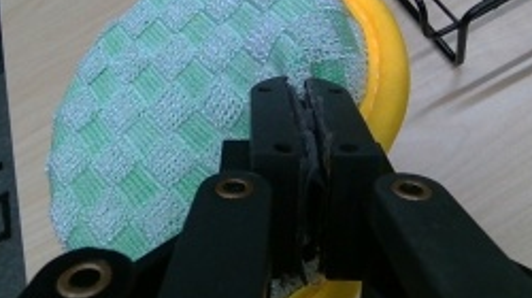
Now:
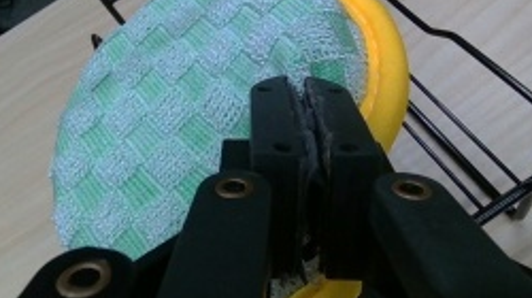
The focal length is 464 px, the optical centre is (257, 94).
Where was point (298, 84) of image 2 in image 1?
moved
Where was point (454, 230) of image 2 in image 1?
on the gripper
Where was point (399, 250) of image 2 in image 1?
on the gripper
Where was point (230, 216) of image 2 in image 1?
on the gripper
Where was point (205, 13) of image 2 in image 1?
moved
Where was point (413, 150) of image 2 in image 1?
out of view
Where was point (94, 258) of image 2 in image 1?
on the gripper
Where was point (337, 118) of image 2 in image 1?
on the gripper
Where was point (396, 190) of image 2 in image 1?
on the gripper
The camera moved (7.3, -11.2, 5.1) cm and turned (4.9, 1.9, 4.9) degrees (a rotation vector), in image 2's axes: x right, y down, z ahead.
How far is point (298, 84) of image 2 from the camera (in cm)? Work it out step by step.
In image 1: it moved, so can't triangulate
Depth: about 11.8 cm
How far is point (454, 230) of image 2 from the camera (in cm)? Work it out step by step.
In image 1: it moves with the camera, so can't triangulate
Depth: about 6.3 cm
